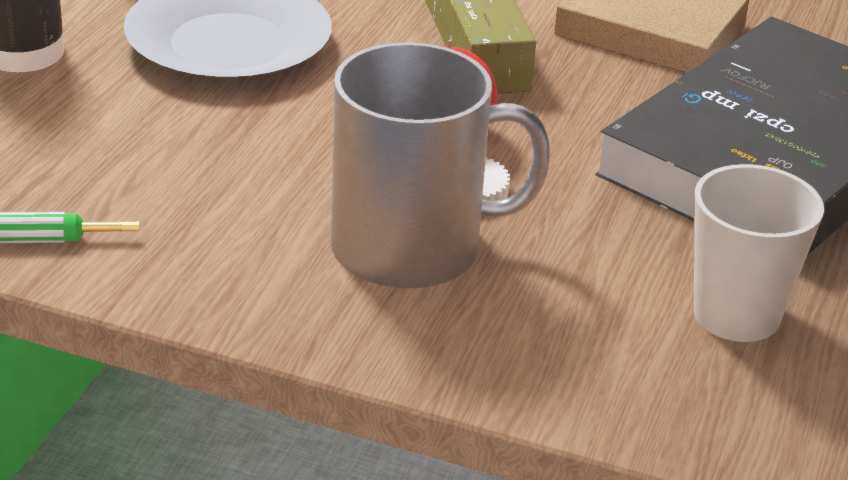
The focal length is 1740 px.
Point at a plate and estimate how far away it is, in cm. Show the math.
Pixel: (227, 34)
Edge pixels: (127, 38), (328, 38)
Span in pixels = 328 − 127 = 201 px
Physical span ≈ 13.4 cm
Distance from the camera = focal length × physical span / span in pixels = 1740 × 13.4 / 201 = 116.0 cm
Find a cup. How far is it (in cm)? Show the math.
Pixel: (748, 262)
Edge pixels: (756, 340), (760, 166)
Span in pixels = √((760 − 756)² + (340 − 166)²) = 174 px
Physical span ≈ 9.6 cm
Distance from the camera = focal length × physical span / span in pixels = 1740 × 9.6 / 174 = 96.0 cm
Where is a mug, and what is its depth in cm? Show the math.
Pixel: (417, 166)
Edge pixels: (438, 283), (443, 47)
Span in pixels = √((443 − 438)² + (283 − 47)²) = 236 px
Physical span ≈ 13.4 cm
Distance from the camera = focal length × physical span / span in pixels = 1740 × 13.4 / 236 = 98.8 cm
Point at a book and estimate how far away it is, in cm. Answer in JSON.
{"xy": [742, 120], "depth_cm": 108.7}
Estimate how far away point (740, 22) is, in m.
1.24
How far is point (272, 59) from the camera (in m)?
1.18
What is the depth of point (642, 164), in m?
1.06
